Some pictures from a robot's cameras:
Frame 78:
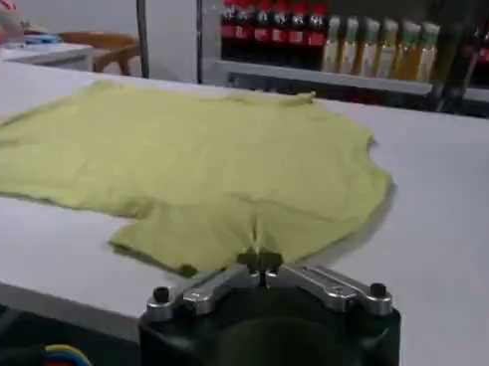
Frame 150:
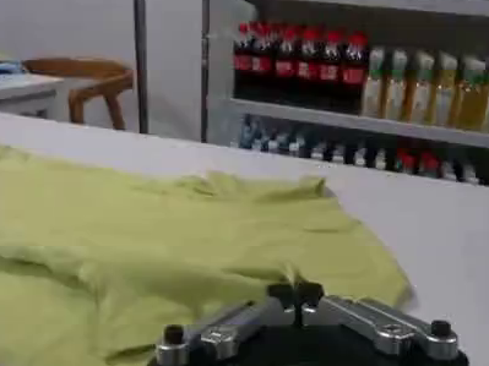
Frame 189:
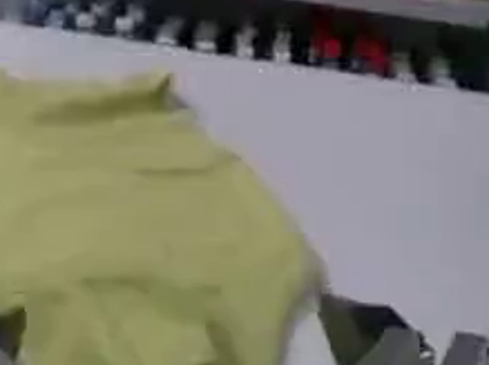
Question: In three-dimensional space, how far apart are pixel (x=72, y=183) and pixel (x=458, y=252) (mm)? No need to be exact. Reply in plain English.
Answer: approx 193mm

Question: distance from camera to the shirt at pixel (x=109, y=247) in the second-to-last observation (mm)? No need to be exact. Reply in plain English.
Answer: That's 340mm.

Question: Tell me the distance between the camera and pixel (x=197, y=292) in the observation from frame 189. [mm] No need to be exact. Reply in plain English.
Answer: About 303mm.

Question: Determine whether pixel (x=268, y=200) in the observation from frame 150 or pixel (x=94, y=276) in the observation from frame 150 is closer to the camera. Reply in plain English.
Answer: That's pixel (x=94, y=276) in the observation from frame 150.

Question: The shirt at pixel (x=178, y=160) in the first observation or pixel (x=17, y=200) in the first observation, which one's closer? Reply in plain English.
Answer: The closer one is pixel (x=17, y=200) in the first observation.

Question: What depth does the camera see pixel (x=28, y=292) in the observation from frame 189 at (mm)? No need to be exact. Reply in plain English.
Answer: Approximately 283mm.

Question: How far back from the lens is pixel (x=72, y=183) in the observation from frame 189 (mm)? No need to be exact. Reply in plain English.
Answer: Roughly 372mm from the viewpoint.

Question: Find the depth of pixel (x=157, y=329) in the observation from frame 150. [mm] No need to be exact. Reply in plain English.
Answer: Maybe 261mm.

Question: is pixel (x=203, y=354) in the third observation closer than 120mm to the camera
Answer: no

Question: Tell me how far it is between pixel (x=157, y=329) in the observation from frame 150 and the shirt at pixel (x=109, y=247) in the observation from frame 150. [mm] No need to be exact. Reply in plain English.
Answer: About 104mm, straight-line.

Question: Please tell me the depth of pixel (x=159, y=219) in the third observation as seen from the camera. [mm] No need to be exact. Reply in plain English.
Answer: Somewhere near 353mm.

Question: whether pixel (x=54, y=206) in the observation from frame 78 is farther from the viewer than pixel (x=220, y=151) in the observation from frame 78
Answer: no

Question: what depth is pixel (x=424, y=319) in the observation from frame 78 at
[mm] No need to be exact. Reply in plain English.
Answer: That's 206mm.

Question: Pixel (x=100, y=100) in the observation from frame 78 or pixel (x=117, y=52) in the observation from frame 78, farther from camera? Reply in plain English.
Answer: I'd go with pixel (x=117, y=52) in the observation from frame 78.

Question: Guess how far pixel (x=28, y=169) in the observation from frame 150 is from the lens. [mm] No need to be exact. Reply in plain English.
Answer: Somewhere near 518mm.

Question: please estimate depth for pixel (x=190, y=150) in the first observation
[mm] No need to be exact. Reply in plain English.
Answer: Maybe 422mm.

